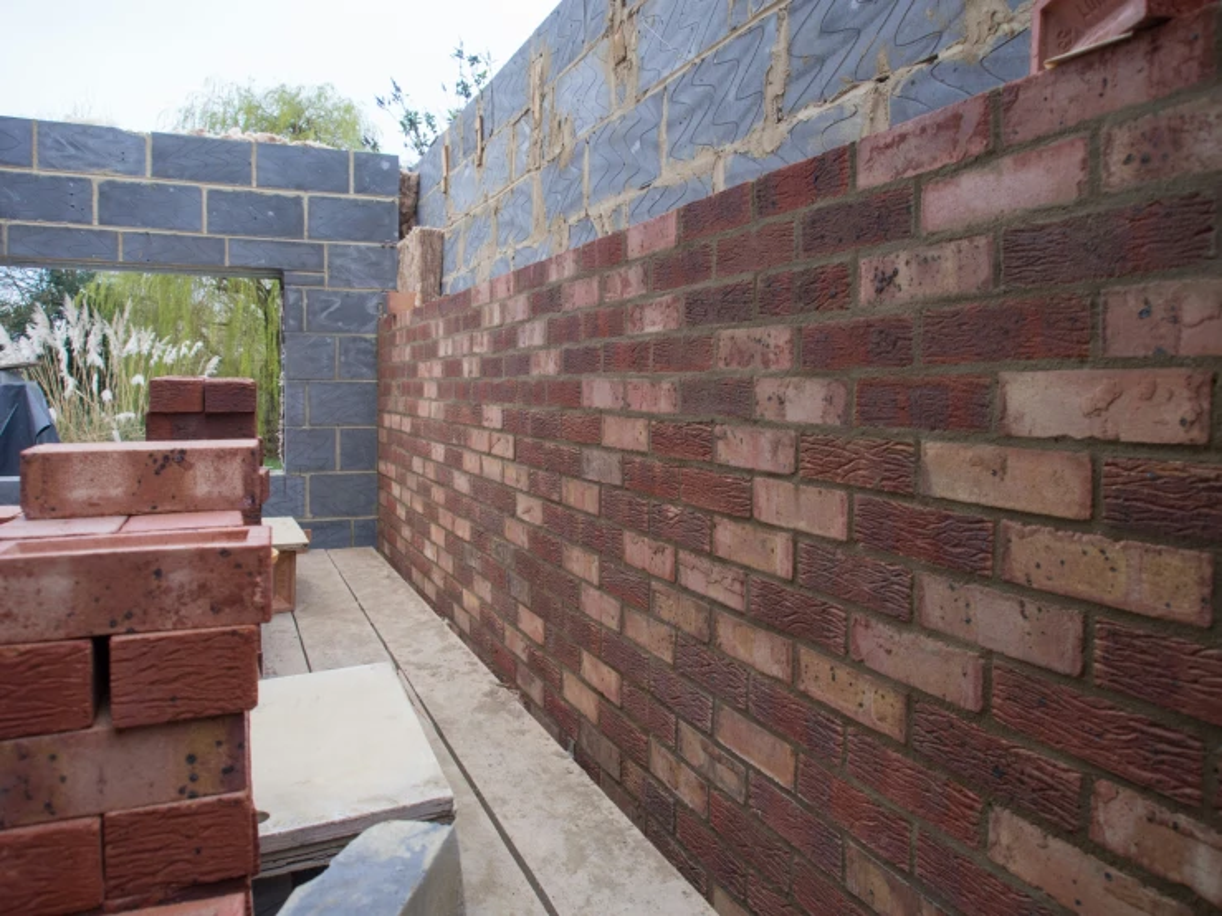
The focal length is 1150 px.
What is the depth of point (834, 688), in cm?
136.9
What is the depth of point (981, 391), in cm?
118.8
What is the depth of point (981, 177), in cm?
119.7
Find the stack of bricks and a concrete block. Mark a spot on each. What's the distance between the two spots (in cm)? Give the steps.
Stack of bricks: pixel (202, 412), depth ≈ 203.1 cm
Concrete block: pixel (721, 93), depth ≈ 183.3 cm
Gap in the image plane ≈ 103.3 cm
Depth gap = 203.1 - 183.3 = 19.8 cm
Total distance = sqrt(gap in the image plane^2 + depth gap^2) = sqrt(103.3^2 + 19.8^2) = 105.2 cm
